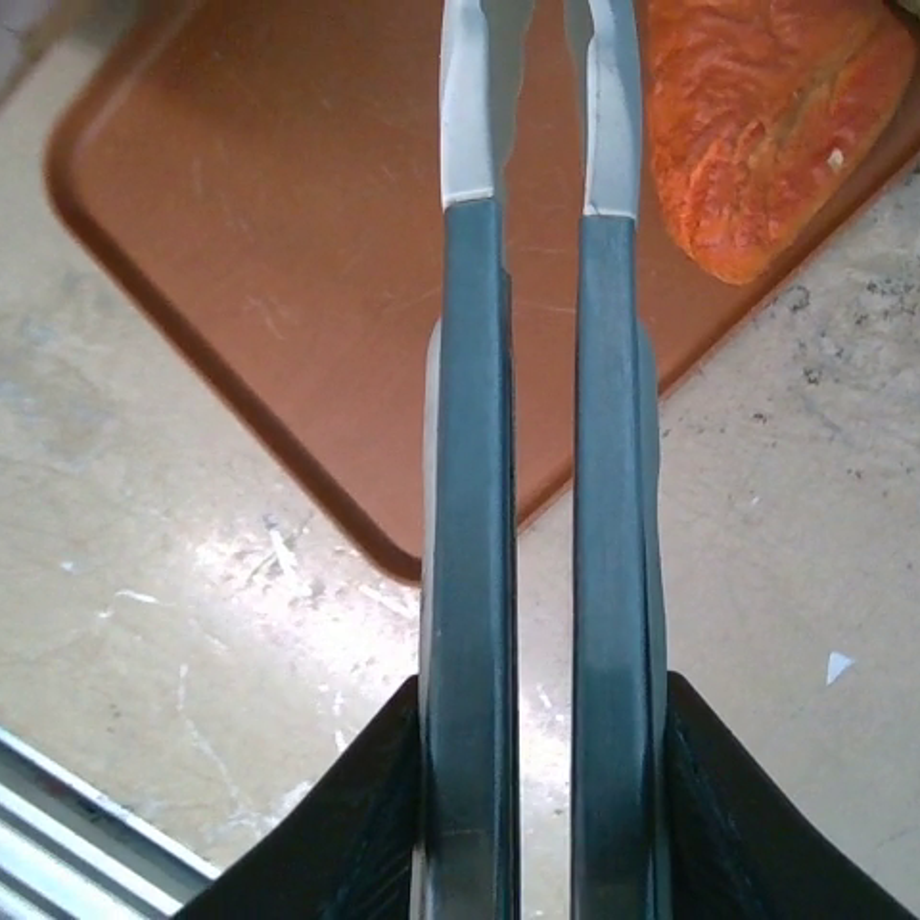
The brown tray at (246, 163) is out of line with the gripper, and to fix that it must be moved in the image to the right.
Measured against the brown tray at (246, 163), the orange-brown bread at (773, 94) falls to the right in the image.
